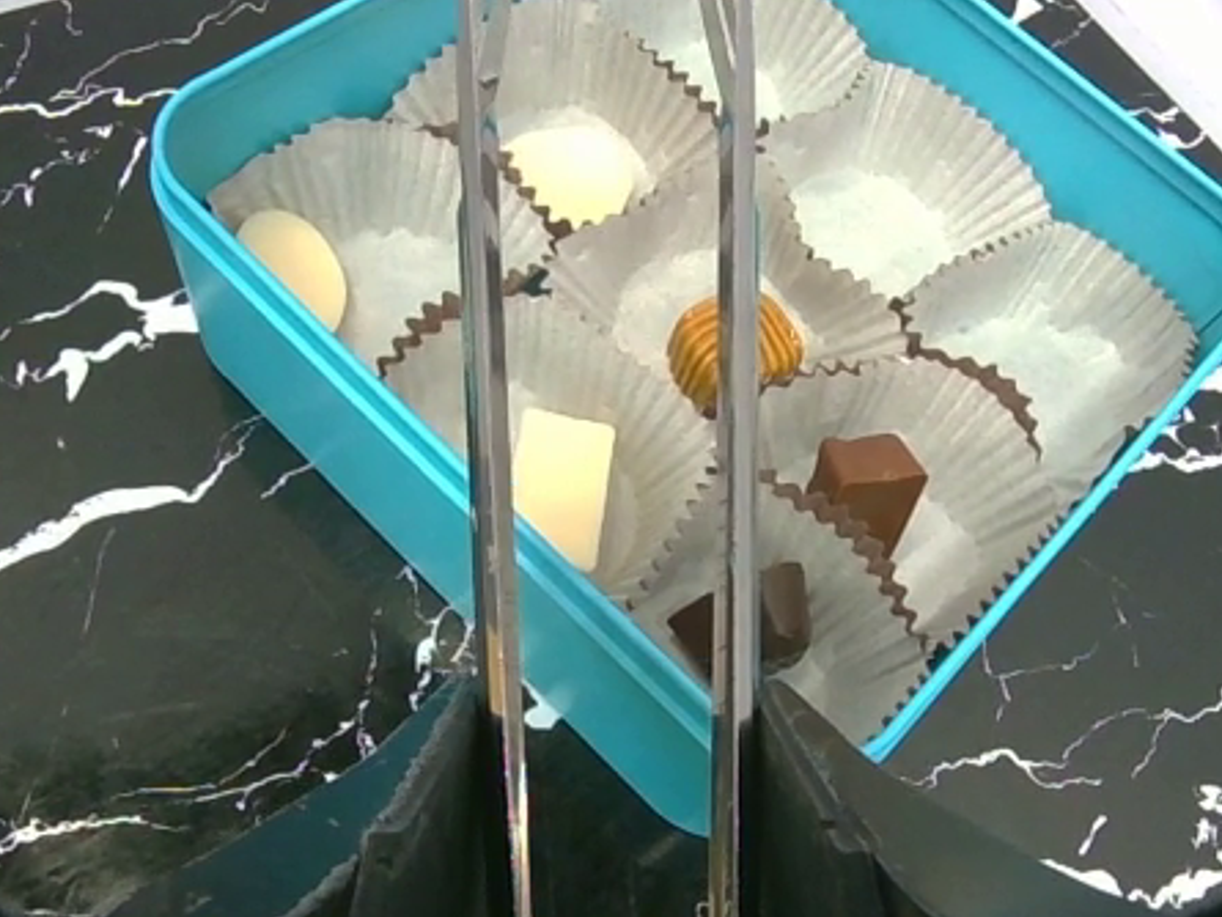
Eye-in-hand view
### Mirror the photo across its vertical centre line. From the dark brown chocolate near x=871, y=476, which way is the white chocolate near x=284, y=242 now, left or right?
right

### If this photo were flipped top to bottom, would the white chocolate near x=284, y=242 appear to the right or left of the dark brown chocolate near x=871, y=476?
left

